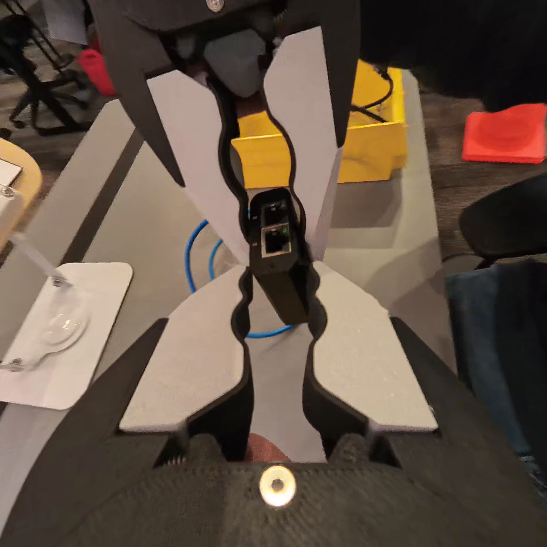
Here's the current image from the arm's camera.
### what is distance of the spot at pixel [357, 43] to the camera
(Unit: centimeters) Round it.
11cm.

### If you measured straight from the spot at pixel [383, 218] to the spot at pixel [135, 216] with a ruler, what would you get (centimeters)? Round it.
43cm.

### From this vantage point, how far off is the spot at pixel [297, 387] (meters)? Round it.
0.32m.

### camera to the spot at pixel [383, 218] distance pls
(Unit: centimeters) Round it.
41cm.

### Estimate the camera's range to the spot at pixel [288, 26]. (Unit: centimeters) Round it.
11cm.

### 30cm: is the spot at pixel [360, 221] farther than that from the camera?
Yes.

